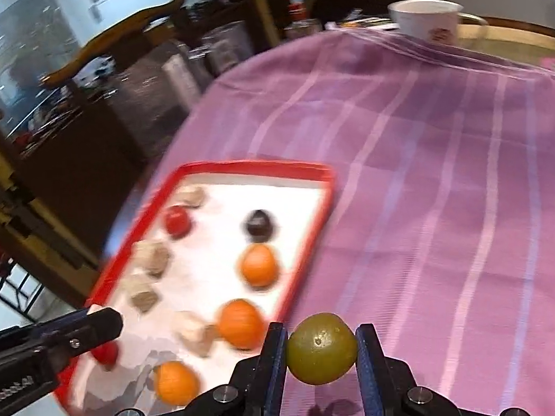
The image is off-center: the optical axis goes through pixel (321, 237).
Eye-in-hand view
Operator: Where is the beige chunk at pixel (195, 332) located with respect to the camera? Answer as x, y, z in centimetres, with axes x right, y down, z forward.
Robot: (-8.8, 6.1, 21.6)
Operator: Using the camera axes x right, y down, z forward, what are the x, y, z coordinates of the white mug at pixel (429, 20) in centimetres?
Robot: (14.8, -30.1, 33.6)
